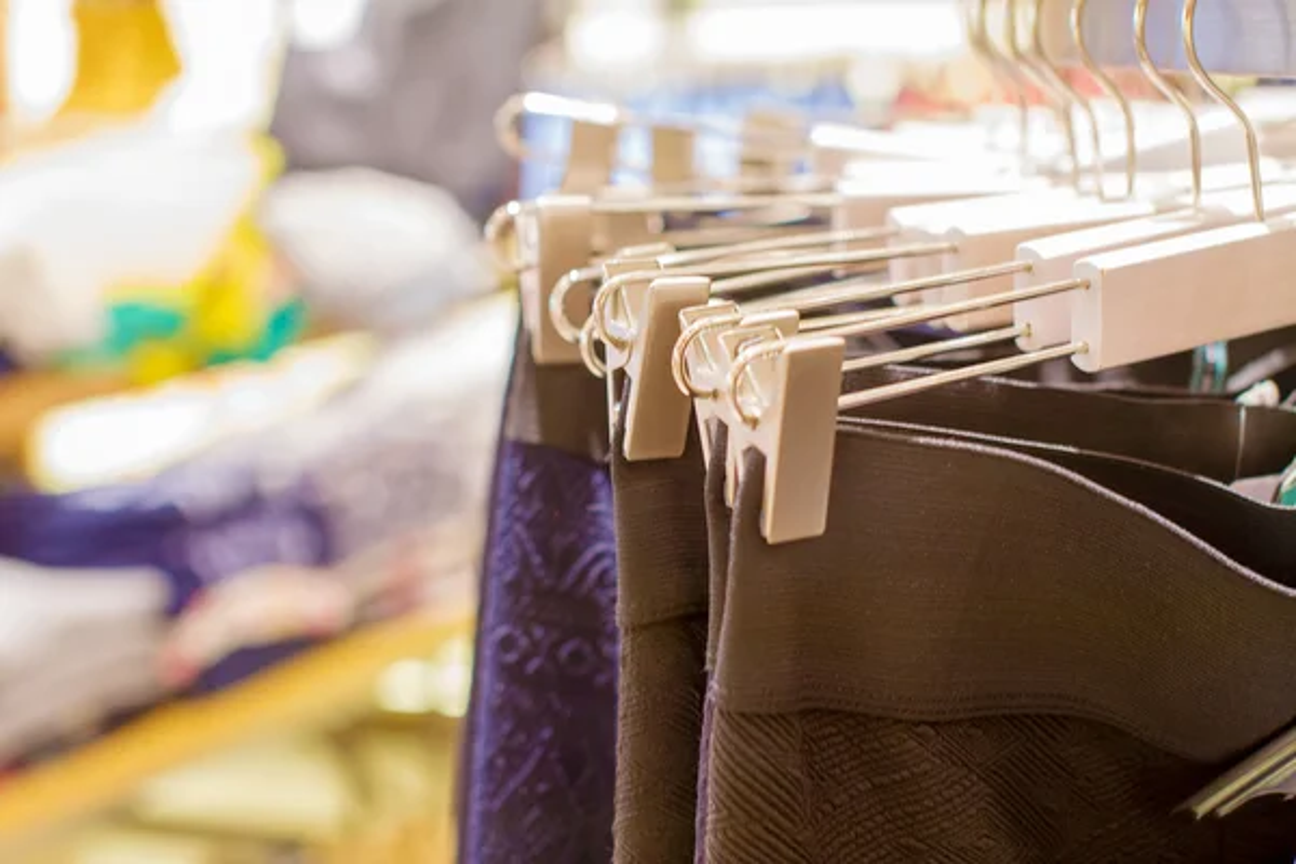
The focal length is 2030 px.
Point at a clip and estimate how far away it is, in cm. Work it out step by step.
Position in the image: (793, 433)
Opposite edges: (787, 541), (800, 338)
Size in the image = sqrt((800 - 787)^2 + (541 - 338)^2) = 203 px
True size: about 5.3 cm
Distance from the camera = focal length * true size / size in the image = 2030 * 5.3 / 203 = 53.0 cm
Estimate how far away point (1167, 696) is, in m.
0.586
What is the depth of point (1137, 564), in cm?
57.1
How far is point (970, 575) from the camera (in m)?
0.560
